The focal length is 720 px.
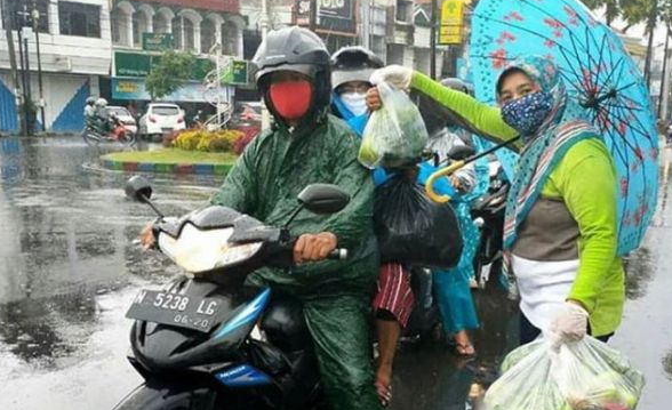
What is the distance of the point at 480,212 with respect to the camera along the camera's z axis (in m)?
5.89

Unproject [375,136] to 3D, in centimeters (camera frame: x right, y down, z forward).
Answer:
(16, -27, 285)

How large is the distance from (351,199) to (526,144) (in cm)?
68

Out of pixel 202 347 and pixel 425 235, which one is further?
pixel 425 235

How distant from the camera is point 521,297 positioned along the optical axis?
9.24 ft

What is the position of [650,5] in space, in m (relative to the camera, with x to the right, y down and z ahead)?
(15.22, -9.67, 34.54)

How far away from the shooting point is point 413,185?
3326 mm

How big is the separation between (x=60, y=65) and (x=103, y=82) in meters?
2.68

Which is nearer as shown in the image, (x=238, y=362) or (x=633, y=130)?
(x=238, y=362)

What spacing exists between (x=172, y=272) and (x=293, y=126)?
162 inches

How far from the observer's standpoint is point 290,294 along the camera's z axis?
2.62 meters

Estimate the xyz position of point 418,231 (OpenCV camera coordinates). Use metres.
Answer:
(0.37, 0.12, 3.17)

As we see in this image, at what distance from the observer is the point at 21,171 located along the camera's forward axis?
15.1 metres

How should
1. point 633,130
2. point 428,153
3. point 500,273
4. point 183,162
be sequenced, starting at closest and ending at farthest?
point 633,130 < point 428,153 < point 500,273 < point 183,162

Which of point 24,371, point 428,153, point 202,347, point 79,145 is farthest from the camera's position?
point 79,145

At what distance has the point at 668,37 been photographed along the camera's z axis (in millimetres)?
41135

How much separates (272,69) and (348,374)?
1.11m

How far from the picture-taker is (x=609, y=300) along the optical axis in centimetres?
263

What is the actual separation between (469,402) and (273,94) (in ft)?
7.10

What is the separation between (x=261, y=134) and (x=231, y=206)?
1.01 ft

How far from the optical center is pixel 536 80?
8.08ft

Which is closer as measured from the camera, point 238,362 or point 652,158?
point 238,362

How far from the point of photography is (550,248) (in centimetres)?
256
